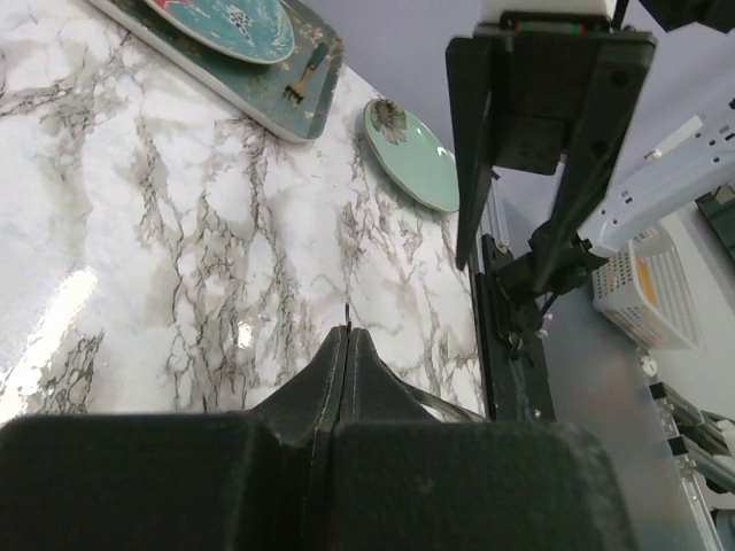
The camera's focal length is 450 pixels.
Query: Pixel (x=443, y=401) is how far from the camera? No need to be exact.
Result: 0.46 m
Query: Pixel (x=677, y=48) is how far from the camera? No need to be exact.
Result: 0.67 m
Query: Pixel (x=680, y=530) is how far from the camera? No need to be exact.
Result: 0.67 m
Query: Pixel (x=484, y=157) is how far from the camera? No need to be exact.
Result: 0.25 m
Query: Pixel (x=146, y=243) is how far from the camera? No need to be exact.
Result: 0.32 m
Query: Pixel (x=83, y=133) is how far from the camera? No need to be exact.
Result: 0.33 m
Query: Range to pixel (x=695, y=506)? No need to be exact.
Result: 0.75 m
Query: Any idea how far pixel (x=146, y=243) is from pixel (x=443, y=401)? No need to be exact.
Result: 0.31 m
